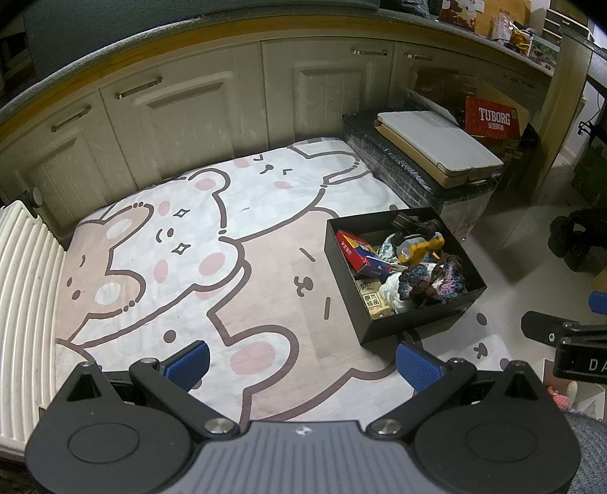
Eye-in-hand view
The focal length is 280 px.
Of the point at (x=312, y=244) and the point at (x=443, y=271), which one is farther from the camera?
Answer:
point at (x=312, y=244)
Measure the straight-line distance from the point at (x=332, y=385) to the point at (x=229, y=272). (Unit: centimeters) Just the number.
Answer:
23.7
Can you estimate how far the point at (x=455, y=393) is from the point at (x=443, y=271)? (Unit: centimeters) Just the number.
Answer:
29.3
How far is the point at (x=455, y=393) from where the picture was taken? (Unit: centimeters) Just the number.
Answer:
7.0
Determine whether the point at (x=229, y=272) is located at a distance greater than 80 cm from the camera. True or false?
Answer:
False
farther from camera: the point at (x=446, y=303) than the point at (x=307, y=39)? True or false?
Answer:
False
